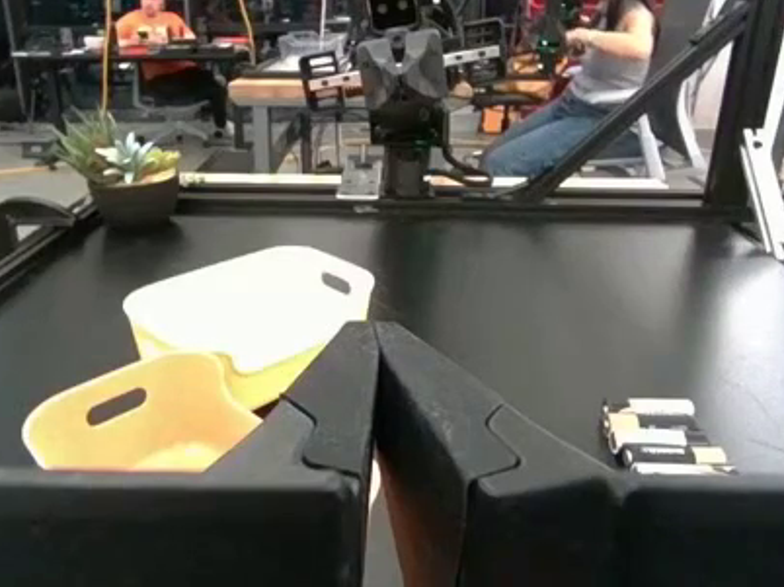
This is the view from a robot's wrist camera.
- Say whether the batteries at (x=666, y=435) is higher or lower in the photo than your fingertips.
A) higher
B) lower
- B) lower
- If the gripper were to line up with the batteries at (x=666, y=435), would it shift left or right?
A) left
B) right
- B) right
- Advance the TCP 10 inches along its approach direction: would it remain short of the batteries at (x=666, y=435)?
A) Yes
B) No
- B) No
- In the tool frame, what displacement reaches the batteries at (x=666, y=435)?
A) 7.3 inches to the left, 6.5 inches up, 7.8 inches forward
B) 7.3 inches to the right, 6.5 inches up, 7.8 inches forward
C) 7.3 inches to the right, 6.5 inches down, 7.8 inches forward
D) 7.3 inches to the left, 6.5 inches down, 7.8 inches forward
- C) 7.3 inches to the right, 6.5 inches down, 7.8 inches forward
